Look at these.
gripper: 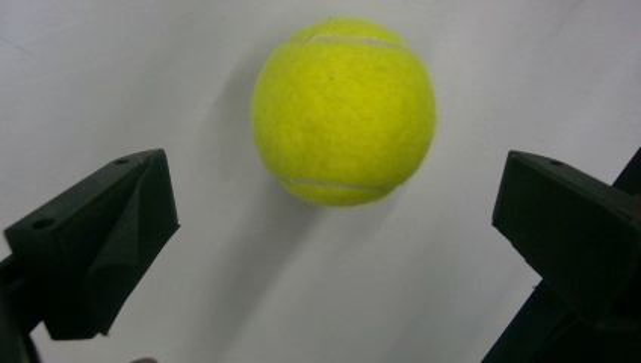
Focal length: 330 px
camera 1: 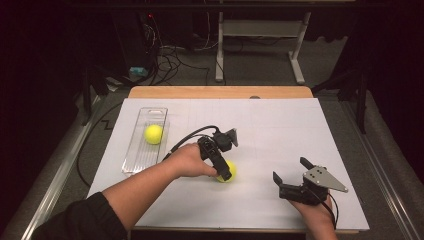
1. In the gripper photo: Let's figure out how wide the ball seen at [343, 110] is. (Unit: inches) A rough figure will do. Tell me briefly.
About 2 inches.
